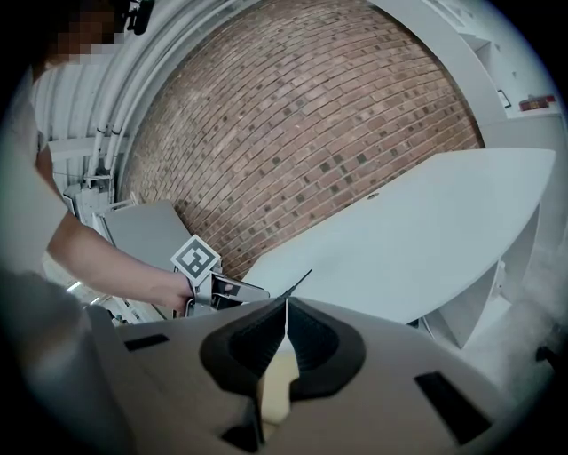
Looking through the camera, the spot at pixel x=193, y=258 is about twenty centimetres away.
Looking through the camera, the spot at pixel x=289, y=277 is about forty centimetres away.
Looking through the camera, the spot at pixel x=321, y=282 is about twenty-nine centimetres away.
Looking through the camera, the spot at pixel x=181, y=211 is about ninety-one centimetres away.
